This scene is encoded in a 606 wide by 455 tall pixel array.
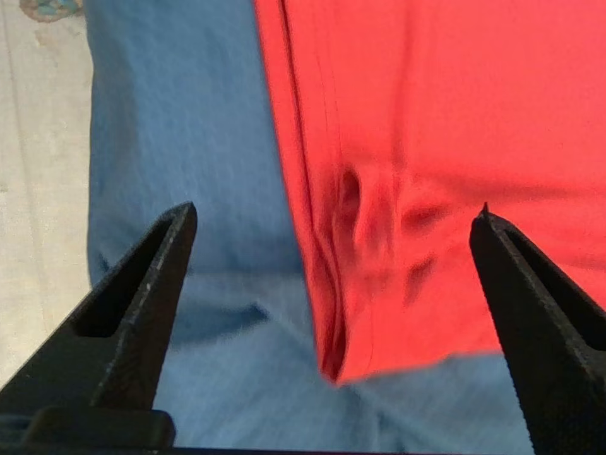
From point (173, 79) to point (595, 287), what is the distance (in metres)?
0.258

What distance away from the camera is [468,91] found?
0.226 m

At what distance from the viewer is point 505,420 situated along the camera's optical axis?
9.27 inches

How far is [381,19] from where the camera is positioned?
214 millimetres

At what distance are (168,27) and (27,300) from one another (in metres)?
0.850

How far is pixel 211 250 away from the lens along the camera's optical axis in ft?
0.710

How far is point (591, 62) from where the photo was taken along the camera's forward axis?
0.770 feet

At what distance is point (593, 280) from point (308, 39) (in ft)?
0.676

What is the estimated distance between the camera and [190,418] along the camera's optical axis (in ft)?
0.722

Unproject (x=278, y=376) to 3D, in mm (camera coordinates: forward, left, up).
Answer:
(218, 13, -80)

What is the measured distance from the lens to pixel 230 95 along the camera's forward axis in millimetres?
210

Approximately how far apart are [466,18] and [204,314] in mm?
211

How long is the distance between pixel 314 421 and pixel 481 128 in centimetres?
18.5

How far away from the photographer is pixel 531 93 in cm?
23.0

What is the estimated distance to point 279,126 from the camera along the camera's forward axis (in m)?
0.210

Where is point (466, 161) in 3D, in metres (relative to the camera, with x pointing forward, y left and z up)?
(0.224, -0.089, 0.036)

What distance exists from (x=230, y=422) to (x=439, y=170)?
0.582ft

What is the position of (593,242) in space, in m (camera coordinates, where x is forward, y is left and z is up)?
(0.234, -0.167, -0.009)
